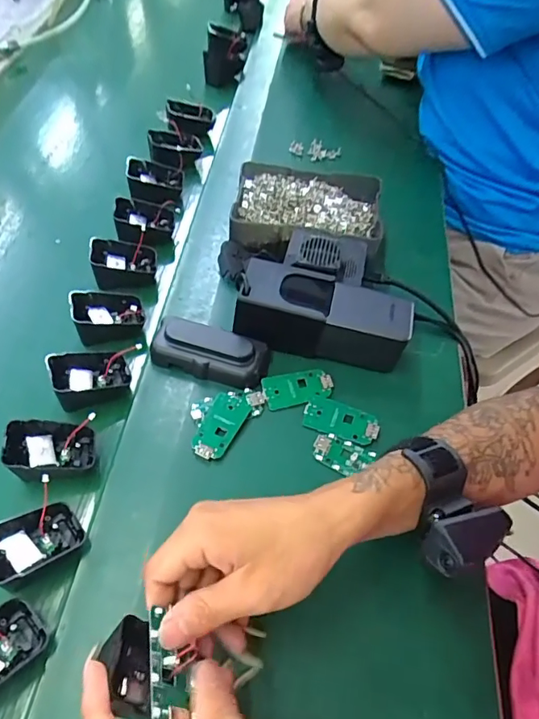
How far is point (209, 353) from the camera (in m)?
0.431
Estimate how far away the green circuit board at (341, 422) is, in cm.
41.8
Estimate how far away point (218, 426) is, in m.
0.411
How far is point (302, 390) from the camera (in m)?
0.432
